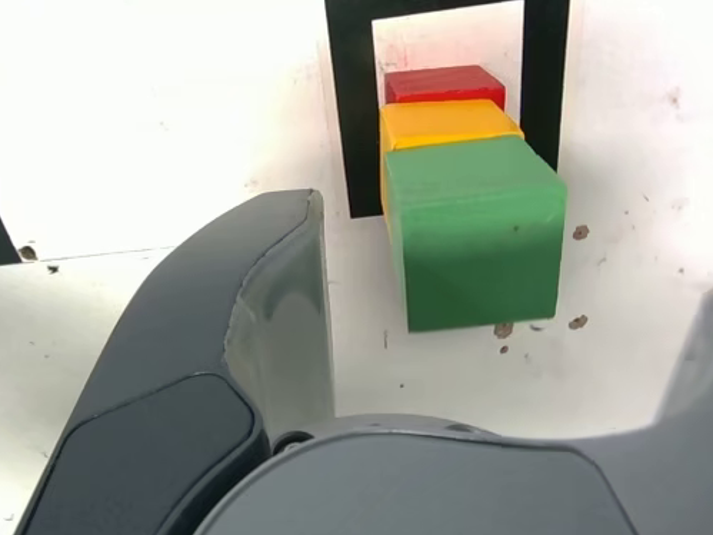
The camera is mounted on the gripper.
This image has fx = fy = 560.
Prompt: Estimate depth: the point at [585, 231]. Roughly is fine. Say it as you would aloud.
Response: Twenty-eight centimetres

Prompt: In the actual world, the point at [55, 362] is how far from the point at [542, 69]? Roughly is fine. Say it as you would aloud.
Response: Twenty-nine centimetres

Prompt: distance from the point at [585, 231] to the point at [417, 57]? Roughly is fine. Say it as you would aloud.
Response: Twelve centimetres

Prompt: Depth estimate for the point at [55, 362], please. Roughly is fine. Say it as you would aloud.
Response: Thirty-one centimetres

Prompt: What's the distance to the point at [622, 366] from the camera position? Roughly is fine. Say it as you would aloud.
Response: Thirty-three centimetres

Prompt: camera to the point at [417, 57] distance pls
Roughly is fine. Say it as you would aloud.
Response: Twenty-three centimetres

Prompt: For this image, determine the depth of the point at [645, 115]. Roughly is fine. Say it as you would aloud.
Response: Twenty-five centimetres

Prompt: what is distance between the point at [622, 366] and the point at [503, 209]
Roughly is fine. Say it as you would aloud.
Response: Twenty-three centimetres

